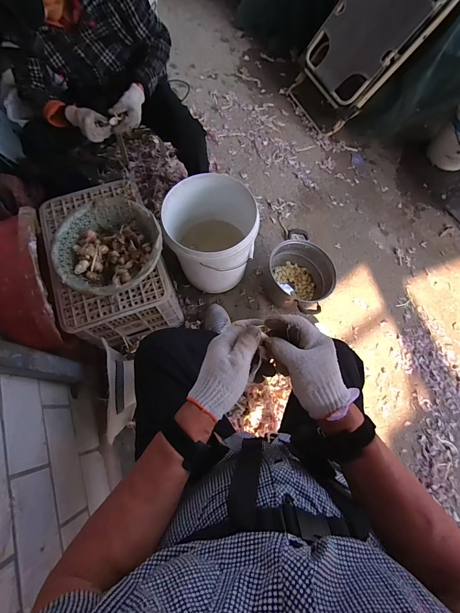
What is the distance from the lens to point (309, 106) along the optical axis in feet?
7.865

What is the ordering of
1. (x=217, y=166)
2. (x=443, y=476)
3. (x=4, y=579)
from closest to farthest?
1. (x=4, y=579)
2. (x=443, y=476)
3. (x=217, y=166)

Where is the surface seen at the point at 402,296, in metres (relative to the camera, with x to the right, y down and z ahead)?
(0.945, -0.054, 1.592)

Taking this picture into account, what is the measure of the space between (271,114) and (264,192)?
0.851 m

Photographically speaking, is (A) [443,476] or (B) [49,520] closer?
(B) [49,520]

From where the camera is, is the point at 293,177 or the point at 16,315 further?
the point at 293,177

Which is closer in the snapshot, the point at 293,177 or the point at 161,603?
the point at 161,603

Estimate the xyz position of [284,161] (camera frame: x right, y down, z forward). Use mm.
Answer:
(353, -936, 1877)

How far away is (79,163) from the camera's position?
155.3 centimetres

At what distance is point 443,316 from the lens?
5.248ft

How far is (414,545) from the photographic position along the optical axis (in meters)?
0.328

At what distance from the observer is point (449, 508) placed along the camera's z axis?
117.9 cm

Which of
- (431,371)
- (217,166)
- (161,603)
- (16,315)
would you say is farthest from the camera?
(217,166)

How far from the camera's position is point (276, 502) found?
0.334 m

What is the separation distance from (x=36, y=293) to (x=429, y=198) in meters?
2.509

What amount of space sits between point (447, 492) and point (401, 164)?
7.070 feet

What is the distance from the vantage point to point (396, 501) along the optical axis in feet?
1.148

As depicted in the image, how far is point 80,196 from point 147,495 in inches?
47.39

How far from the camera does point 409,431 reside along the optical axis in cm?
127.1

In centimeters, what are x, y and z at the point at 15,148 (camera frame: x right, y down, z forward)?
(-107.2, -79.0, 145.1)

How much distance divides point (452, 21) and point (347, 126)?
2.295ft

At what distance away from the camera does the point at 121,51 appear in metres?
1.065

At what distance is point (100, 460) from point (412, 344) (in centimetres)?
147.4
